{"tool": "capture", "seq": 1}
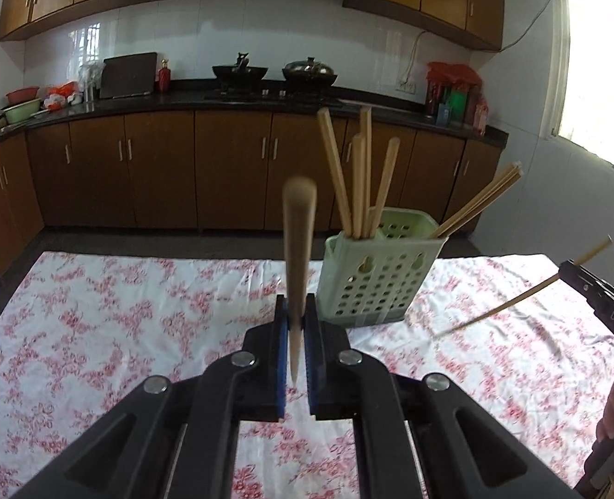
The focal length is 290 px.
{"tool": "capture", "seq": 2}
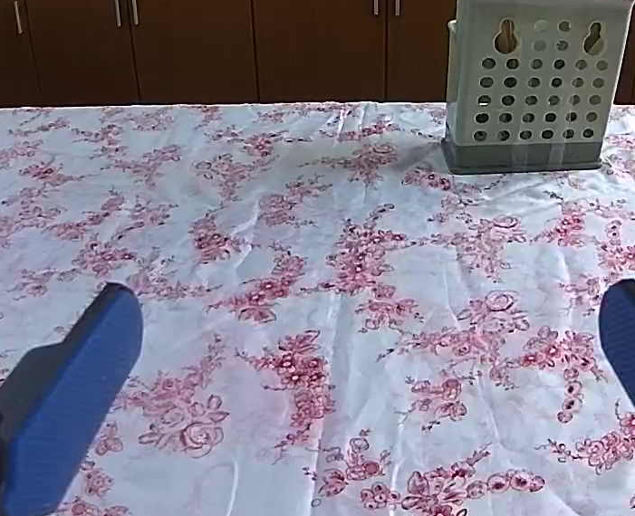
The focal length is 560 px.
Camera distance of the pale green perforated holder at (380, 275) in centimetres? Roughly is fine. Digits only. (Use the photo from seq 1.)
31
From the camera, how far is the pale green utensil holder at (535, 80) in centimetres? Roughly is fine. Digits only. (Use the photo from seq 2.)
36
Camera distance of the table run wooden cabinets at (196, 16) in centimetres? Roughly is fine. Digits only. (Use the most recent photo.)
144
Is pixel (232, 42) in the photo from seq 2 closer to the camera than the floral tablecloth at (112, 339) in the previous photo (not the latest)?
No.
